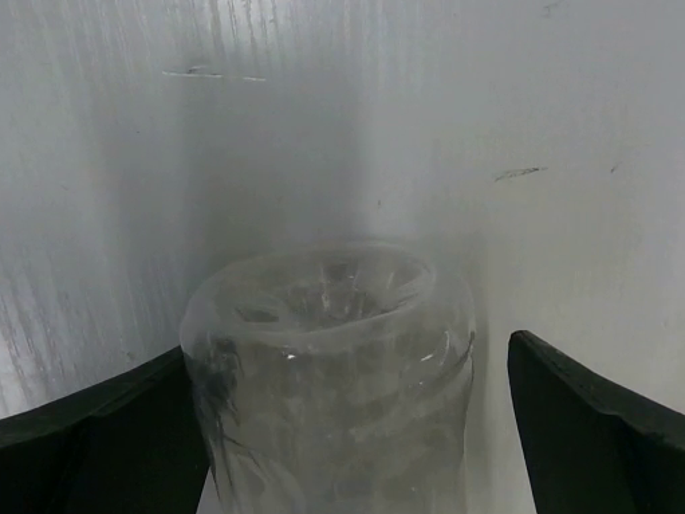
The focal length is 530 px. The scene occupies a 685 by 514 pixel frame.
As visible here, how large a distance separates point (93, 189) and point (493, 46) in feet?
0.353

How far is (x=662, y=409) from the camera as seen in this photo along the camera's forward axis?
0.274ft

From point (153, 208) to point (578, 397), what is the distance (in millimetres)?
107

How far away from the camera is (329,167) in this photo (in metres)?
0.140

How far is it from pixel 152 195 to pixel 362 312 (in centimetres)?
6.1

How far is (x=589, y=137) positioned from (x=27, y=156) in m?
0.147

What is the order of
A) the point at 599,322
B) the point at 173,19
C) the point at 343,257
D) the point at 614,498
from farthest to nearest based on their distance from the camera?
the point at 599,322, the point at 343,257, the point at 173,19, the point at 614,498

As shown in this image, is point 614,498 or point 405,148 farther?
point 405,148

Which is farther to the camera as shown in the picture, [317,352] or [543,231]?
[543,231]

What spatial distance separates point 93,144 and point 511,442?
0.517ft

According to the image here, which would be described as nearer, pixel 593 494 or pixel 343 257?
pixel 593 494

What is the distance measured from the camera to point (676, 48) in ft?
0.474

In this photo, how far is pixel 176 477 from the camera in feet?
0.364

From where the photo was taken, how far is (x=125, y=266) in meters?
0.140

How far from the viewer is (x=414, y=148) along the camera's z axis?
0.465 feet

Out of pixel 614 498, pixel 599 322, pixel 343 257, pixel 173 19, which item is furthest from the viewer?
pixel 599 322

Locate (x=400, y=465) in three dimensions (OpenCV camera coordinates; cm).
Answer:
(1.7, 6.1, 15.1)

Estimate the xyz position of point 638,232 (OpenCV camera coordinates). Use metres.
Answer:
(0.095, -0.008, 0.161)

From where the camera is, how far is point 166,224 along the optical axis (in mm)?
138

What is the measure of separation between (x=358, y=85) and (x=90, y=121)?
0.211 ft

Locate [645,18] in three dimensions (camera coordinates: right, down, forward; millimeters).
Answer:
(84, -67, 141)

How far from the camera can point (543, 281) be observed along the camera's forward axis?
6.34 inches

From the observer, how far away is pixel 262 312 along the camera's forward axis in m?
0.138
